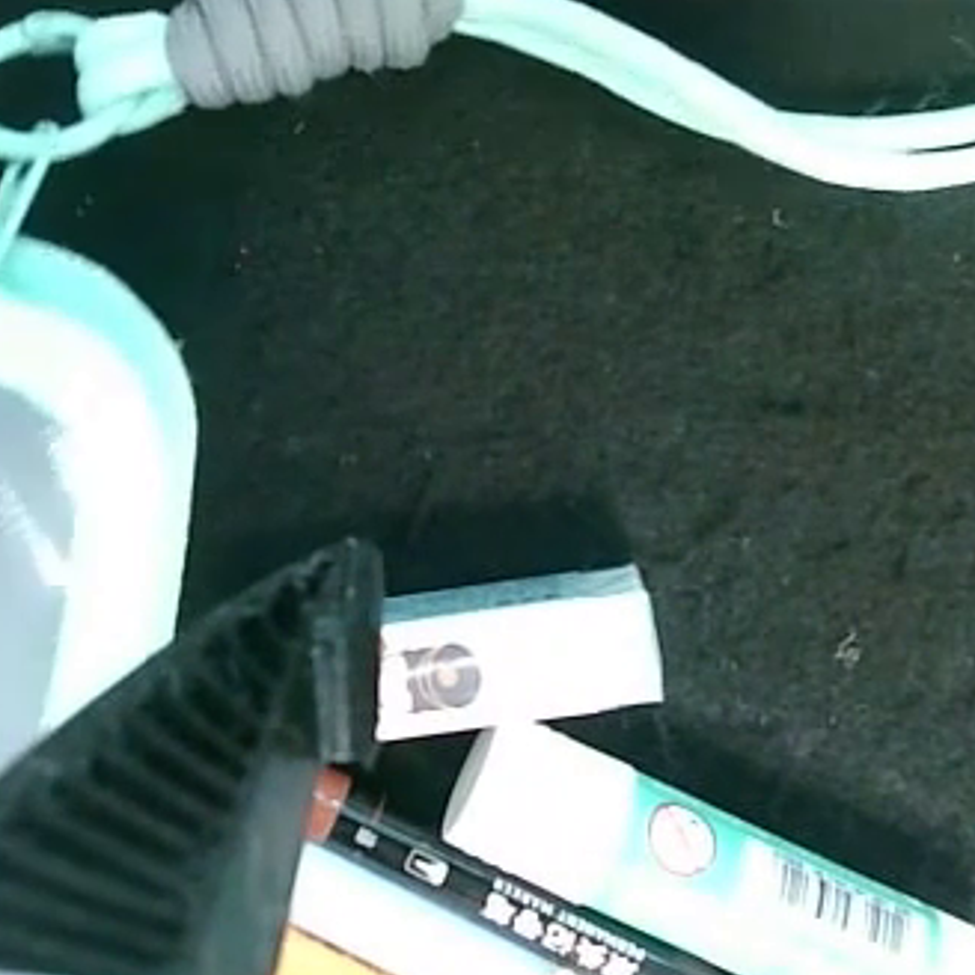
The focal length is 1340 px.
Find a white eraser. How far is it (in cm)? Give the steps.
Position in the image: (527, 649)
Endpoints: (504, 585), (522, 720)
Apparent span = √((522 − 504)² + (720 − 585)²) = 136 px
True span ≈ 1.9 cm
Depth = focal length × true span / apparent span = 1340 × 1.9 / 136 = 18.7 cm
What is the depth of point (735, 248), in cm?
19.4
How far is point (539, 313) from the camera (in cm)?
19.5
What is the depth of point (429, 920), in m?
0.19
